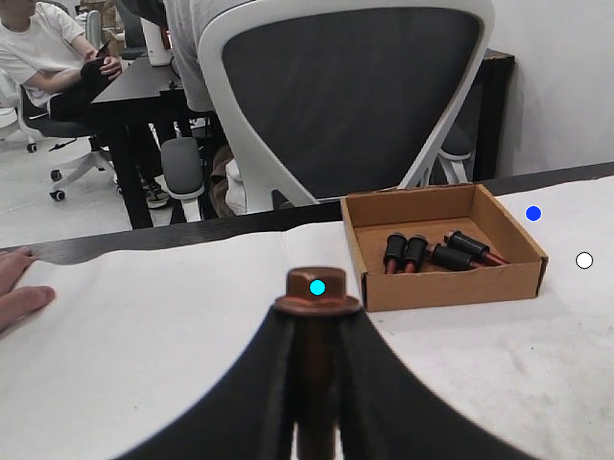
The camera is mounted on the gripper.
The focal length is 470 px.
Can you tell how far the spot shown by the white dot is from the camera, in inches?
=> Approximately 17.6 in.
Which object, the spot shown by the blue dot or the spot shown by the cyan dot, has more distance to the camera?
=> The spot shown by the blue dot.
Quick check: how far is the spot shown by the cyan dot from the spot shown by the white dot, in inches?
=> Approximately 16.7 in.
